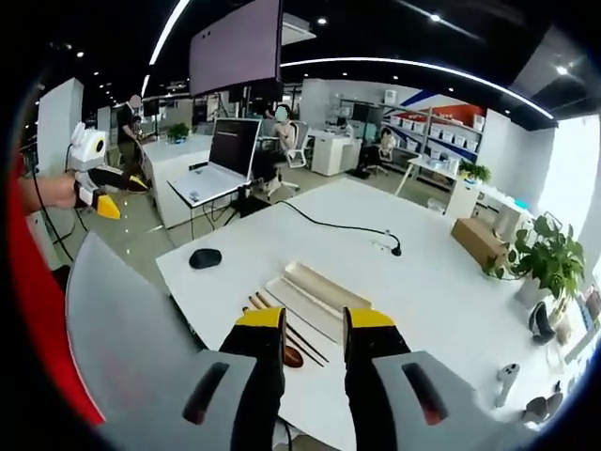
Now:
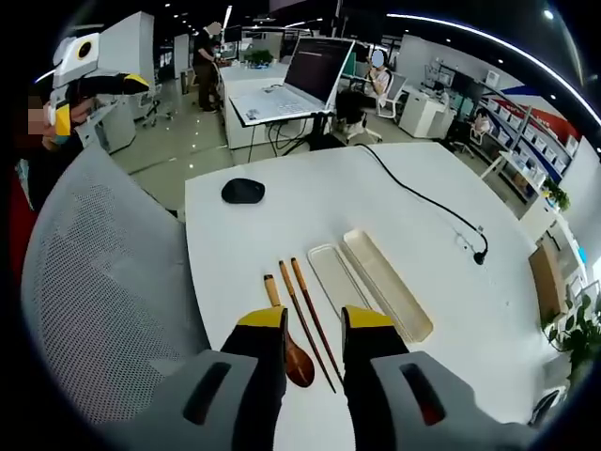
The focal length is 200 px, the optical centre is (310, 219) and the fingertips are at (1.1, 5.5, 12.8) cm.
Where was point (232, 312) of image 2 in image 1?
[219, 335]
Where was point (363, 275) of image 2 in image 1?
[309, 289]
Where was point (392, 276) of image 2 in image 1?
[329, 284]
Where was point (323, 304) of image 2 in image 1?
[289, 315]
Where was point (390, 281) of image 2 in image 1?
[329, 287]
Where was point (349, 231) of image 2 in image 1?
[288, 265]
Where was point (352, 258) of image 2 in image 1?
[297, 281]
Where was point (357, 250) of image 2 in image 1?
[298, 275]
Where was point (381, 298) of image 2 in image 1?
[327, 299]
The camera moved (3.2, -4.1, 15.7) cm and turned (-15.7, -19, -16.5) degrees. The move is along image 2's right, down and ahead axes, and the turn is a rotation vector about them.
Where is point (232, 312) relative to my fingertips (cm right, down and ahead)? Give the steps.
Match in image 1: (219, 335)
Lens distortion: too large to triangulate
Depth ≈ 26.5 cm
Right of the camera ≈ -12.0 cm
Down from the camera ≈ 14.2 cm
Offset = (right, down, depth) - fingertips = (-12.0, 14.2, 26.5) - (1.1, 5.5, 12.8) = (-13.1, 8.7, 13.7) cm
Between the fingers? no
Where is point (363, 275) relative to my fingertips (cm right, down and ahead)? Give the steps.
Match in image 1: (309, 289)
Lens distortion: small
With the camera's turn undone = (309, 289) rotated by (15.7, 19, 16.5) degrees = (363, 240)
Shift in y = 240 - 275 = -35 px
Pixels from centre = 240 - 219 = 21 px
Depth = (focal length * move down - pixels from centre * move ahead) / shift = (200 * (-4.1) - 21 * 15.7) / (-35) = (-820 - 329.7) / (-35) = -1149.7 / (-35) = 32.8 cm
Right of the camera ≈ 9.2 cm
Down from the camera ≈ 9.8 cm
Offset = (right, down, depth) - fingertips = (9.2, 9.8, 32.8) - (1.1, 5.5, 12.8) = (8.1, 4.3, 20.0) cm
Between the fingers? no
